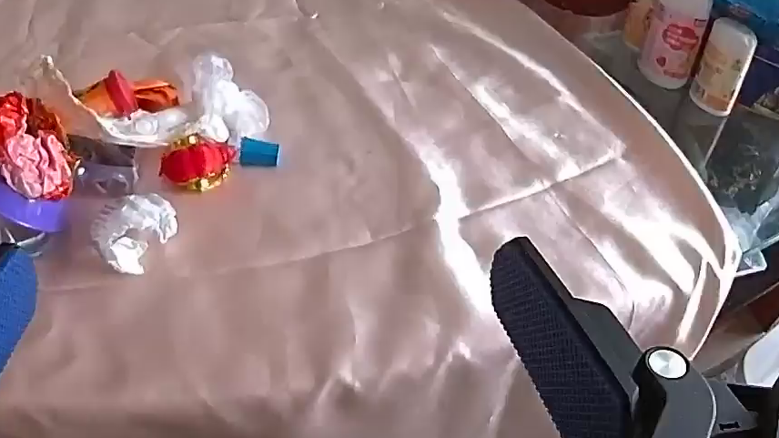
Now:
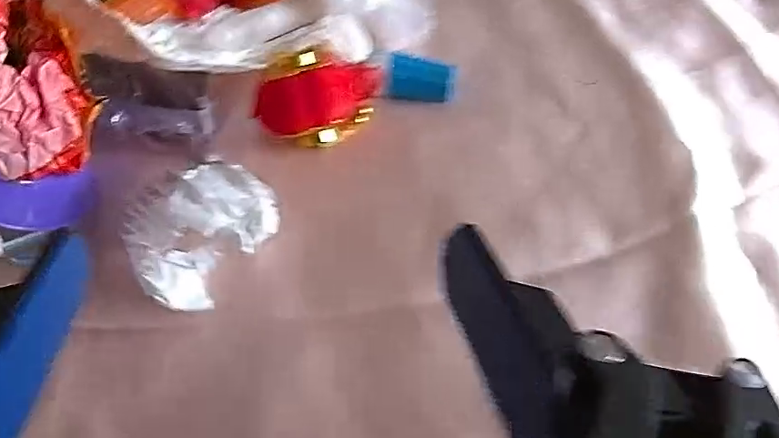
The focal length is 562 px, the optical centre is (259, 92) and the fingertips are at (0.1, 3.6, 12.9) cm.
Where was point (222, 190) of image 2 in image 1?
[149, 206]
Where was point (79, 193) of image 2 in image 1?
[62, 213]
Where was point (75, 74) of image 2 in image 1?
[64, 143]
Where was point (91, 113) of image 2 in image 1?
[74, 165]
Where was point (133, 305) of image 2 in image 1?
[96, 274]
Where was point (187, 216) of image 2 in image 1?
[132, 218]
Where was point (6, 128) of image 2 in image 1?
[32, 169]
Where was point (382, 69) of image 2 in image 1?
[236, 147]
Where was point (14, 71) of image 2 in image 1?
[33, 138]
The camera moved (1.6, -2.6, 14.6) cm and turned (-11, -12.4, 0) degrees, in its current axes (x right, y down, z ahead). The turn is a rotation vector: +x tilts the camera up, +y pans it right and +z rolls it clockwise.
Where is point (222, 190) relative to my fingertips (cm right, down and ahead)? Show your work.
Same point in image 1: (149, 206)
Lens distortion: small
Corrected for the turn = (149, 206) rotated by (11, 12.4, 0) degrees = (273, 95)
Disparity in y = 95 − 190 = -95 px
Pixels from centre = 95 − 92 = 3 px
Depth = (focal length × move down − pixels from centre × move ahead) ÷ disparity = (562 × (-2.6) − 3 × 14.6) ÷ (-95) = (-1461.2 − 43.8) ÷ (-95) = -1505 ÷ (-95) = 15.8 cm
Right of the camera = (x − centre x) × depth ÷ focal length = (222 − 259) × 15.8 ÷ 562 = -1.0 cm
Down from the camera = (y − centre y) × depth ÷ focal length = (190 − 92) × 15.8 ÷ 562 = 2.8 cm
From the fingertips = (right, down, depth) − fingertips = (-1.0, 2.8, 15.8) − (0.1, 3.6, 12.9) = (-1.1, -0.8, 2.9) cm
If I closed now, would that point be between the fingertips? no
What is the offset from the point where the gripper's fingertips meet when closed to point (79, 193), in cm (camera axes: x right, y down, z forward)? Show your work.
Same point in image 1: (62, 213)
Lens distortion: too large to triangulate
Depth ≈ 17.9 cm
Right of the camera ≈ -6.0 cm
Down from the camera ≈ 3.4 cm
From the fingertips = (right, down, depth) − fingertips = (-6.0, 3.4, 17.9) − (0.1, 3.6, 12.9) = (-6.1, -0.2, 5.0) cm
If I closed now, would that point be between the fingertips? no
